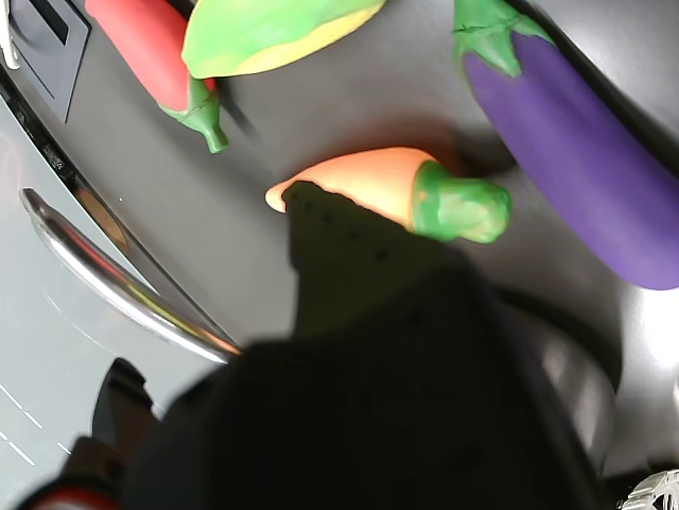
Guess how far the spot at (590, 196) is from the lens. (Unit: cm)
12.8
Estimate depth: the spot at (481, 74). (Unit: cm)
13.2
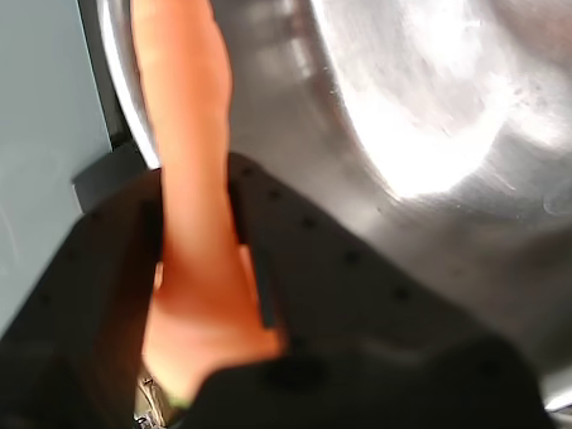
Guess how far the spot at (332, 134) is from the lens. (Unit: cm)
25.5
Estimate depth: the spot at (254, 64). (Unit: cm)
23.8
